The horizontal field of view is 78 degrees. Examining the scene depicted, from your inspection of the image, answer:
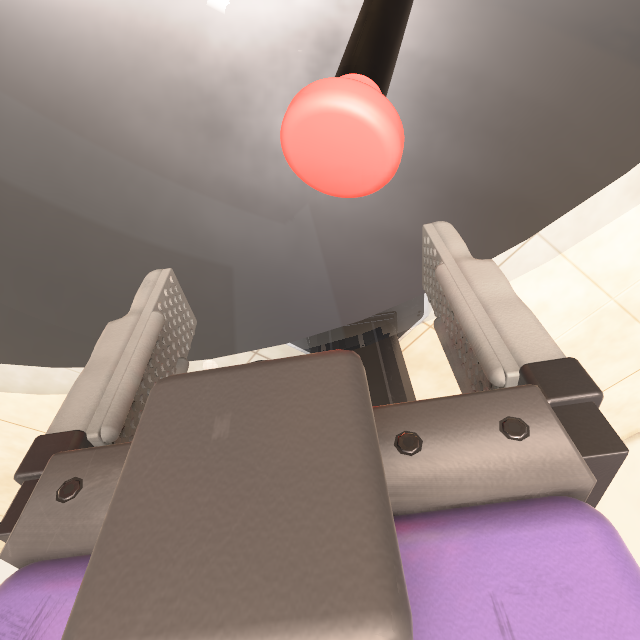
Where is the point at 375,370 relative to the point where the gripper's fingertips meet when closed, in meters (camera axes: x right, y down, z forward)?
(0.135, 0.133, 0.755)

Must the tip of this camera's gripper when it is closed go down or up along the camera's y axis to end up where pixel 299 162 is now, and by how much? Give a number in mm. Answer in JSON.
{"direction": "up", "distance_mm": 30}

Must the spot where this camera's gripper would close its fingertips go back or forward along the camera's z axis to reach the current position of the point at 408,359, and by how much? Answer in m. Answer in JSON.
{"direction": "forward", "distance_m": 1.365}

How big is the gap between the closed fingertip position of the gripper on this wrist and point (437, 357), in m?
1.45

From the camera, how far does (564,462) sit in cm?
6.1

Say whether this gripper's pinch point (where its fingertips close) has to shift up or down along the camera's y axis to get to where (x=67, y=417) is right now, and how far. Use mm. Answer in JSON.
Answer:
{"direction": "down", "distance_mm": 41}

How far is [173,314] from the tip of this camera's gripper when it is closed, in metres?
0.05

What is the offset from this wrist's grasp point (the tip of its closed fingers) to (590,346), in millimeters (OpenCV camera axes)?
(1047, 119, 1368)

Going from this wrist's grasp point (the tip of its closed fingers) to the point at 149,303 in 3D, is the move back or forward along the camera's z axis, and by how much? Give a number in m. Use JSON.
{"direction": "back", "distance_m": 0.023}

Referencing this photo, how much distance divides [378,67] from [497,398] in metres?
0.10

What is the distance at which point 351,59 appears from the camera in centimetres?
12.1

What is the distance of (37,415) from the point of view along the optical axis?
1626mm

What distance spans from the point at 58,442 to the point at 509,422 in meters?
0.10

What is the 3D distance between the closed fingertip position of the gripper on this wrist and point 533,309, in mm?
1449

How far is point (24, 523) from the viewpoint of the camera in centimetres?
6.8

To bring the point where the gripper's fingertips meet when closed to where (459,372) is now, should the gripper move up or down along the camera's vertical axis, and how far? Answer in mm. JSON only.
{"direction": "down", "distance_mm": 33}

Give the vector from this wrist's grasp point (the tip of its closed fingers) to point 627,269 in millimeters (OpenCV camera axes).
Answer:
(1017, -149, 1146)

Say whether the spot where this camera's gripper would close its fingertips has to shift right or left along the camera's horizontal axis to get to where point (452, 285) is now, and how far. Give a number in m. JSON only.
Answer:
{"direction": "right", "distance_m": 0.046}

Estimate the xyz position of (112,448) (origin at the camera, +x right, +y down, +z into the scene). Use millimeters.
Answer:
(-40, 25, 77)
